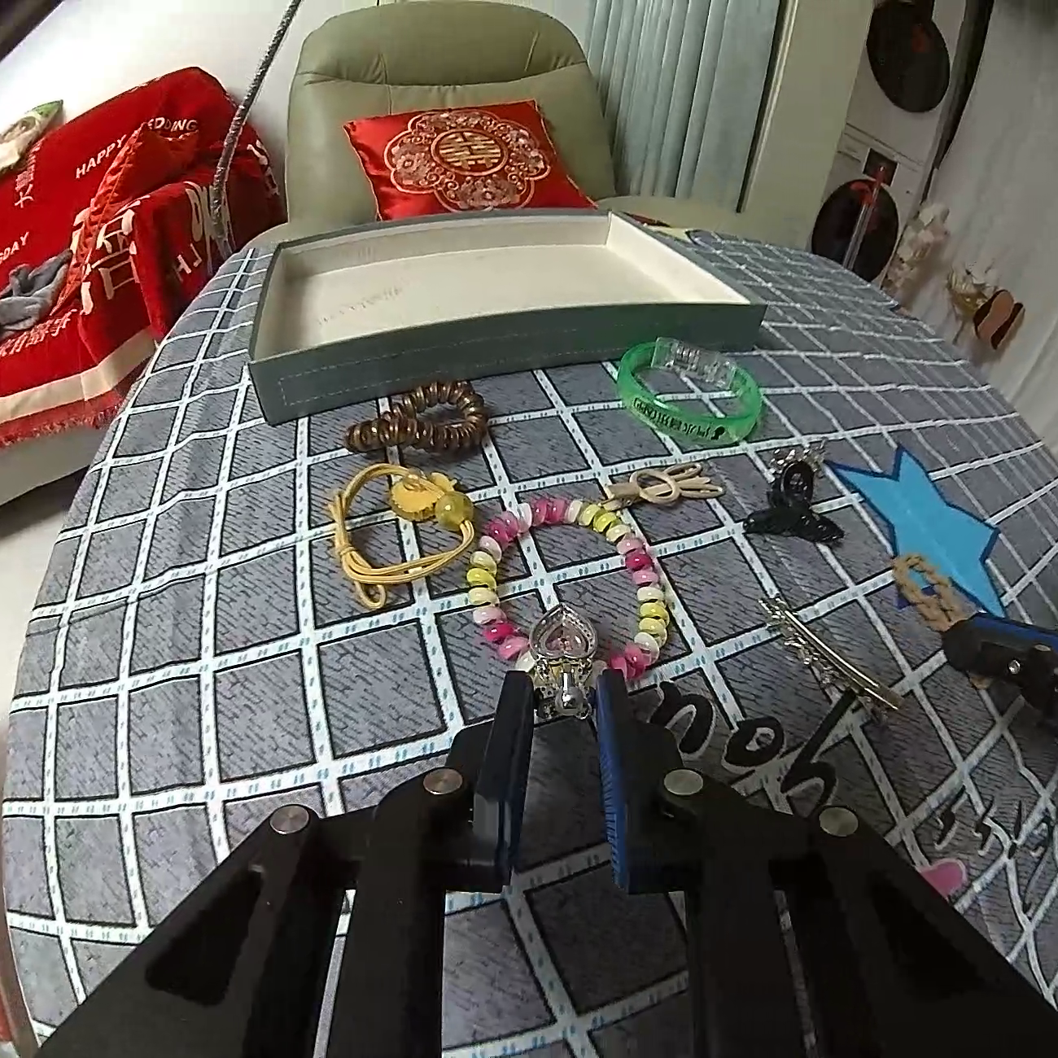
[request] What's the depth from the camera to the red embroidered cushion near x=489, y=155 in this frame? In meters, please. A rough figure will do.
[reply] 0.70
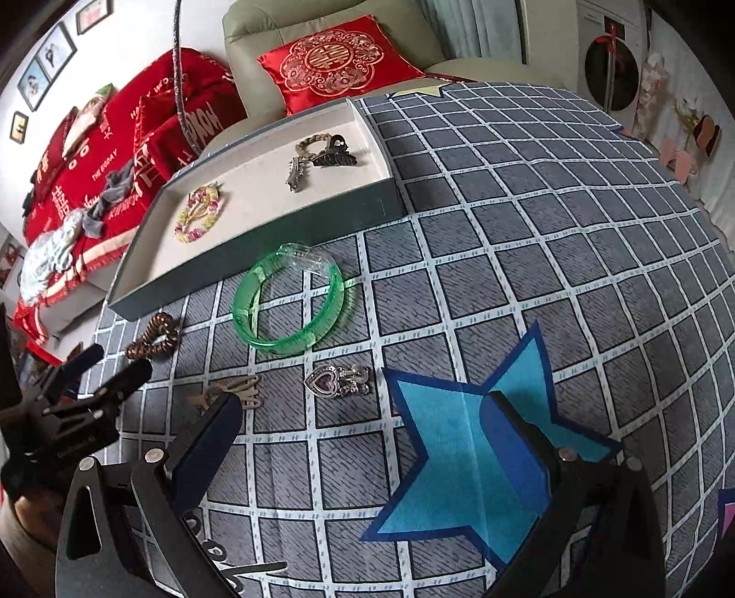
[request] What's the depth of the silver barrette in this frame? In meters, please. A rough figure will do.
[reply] 0.15
